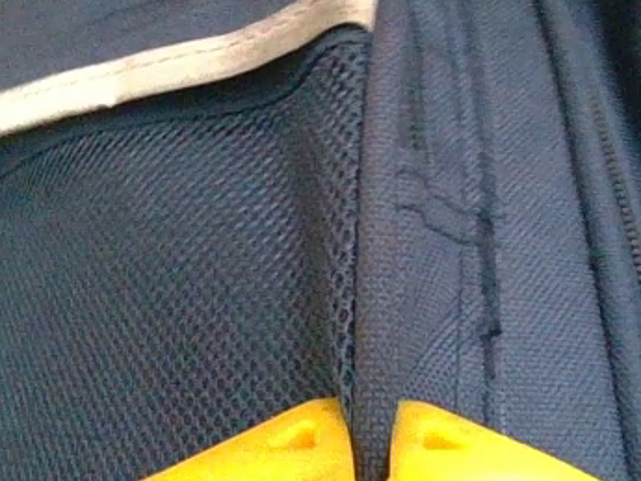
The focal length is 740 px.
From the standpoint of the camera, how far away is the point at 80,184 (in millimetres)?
148

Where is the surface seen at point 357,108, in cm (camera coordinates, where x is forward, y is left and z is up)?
(10.8, -0.6, 2.0)

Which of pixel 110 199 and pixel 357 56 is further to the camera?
pixel 110 199

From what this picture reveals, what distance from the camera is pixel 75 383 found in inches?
5.41

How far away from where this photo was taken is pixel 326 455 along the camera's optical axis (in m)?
0.079

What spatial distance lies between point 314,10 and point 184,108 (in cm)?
3.2

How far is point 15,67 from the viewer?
0.163 metres

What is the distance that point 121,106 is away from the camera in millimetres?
144

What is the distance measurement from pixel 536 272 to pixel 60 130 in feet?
0.332

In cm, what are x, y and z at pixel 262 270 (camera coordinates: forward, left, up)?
(11.6, 0.9, -0.4)

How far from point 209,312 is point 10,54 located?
0.090 m

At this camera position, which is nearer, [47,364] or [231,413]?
[231,413]

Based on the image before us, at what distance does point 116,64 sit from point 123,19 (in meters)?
0.013

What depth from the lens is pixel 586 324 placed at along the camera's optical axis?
136 mm

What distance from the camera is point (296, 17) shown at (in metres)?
0.119

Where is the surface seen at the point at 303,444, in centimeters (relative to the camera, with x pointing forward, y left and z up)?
(8.4, 0.2, -2.3)

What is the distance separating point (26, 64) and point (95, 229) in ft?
0.153

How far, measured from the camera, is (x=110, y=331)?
0.440 feet

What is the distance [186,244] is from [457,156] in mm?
51

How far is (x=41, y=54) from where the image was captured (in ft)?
0.522
